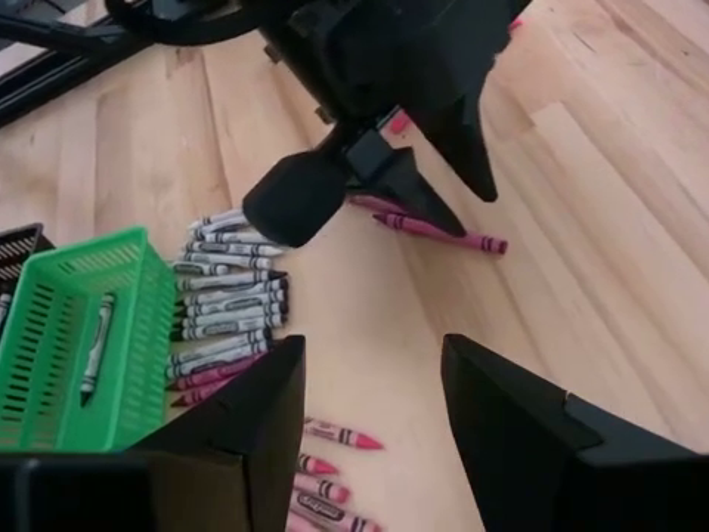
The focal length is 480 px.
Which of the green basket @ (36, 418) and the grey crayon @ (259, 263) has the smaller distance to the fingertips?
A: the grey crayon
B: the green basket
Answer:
A
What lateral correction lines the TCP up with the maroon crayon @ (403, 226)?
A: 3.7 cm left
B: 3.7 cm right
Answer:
B
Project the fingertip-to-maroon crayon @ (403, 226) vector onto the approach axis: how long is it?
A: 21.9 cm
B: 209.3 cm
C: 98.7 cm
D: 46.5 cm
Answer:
A
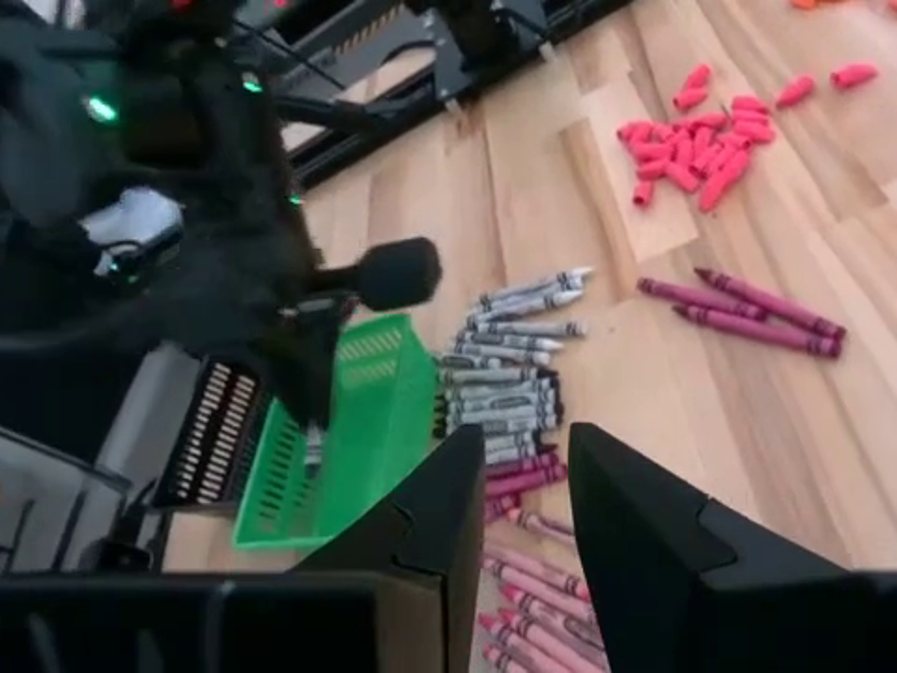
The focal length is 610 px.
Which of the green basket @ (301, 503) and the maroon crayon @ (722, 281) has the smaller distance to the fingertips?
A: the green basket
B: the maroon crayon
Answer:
B
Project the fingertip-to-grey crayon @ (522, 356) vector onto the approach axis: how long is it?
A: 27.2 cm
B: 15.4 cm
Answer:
A
